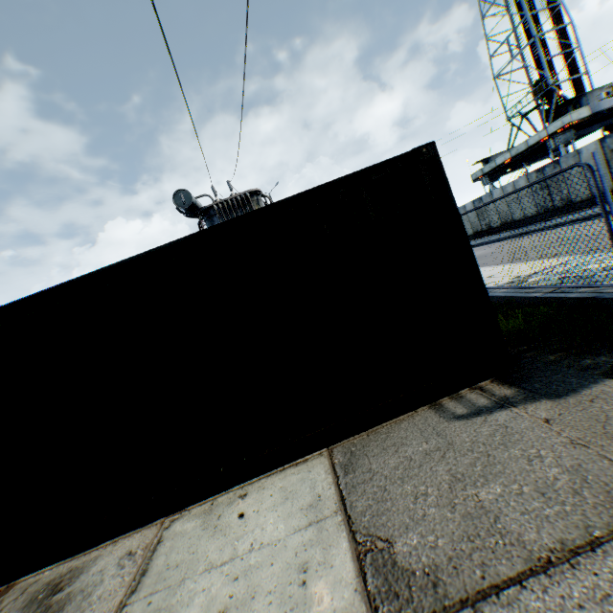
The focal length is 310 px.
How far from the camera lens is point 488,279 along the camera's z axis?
9.63m

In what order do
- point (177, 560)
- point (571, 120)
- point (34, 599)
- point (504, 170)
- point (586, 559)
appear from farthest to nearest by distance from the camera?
point (504, 170) > point (571, 120) > point (34, 599) > point (177, 560) > point (586, 559)

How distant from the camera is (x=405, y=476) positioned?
111 inches

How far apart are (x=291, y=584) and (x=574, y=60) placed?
46731mm

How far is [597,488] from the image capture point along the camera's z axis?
6.70 feet

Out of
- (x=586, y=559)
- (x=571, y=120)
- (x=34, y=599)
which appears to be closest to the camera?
(x=586, y=559)

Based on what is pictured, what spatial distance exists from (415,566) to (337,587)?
539 millimetres

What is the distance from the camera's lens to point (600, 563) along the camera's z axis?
1646 millimetres

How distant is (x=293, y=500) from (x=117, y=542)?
225 centimetres

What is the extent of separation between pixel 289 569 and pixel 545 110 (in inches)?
1748

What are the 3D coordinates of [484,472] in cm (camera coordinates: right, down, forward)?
(146, 136, 251)

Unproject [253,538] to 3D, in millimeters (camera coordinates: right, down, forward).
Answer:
(-483, 2112, 2787)

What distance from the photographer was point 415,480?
2.72 metres

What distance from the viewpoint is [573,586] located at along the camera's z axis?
5.24ft

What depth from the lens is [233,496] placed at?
11.6 feet

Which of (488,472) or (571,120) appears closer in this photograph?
(488,472)

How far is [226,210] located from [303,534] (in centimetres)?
1181

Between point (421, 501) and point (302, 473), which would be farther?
point (302, 473)

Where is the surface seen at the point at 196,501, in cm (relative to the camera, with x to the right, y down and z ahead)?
(-133, 236, 371)

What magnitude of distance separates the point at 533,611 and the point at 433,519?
0.75m

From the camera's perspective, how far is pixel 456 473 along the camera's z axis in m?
2.62

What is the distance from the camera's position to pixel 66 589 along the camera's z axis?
3.09m
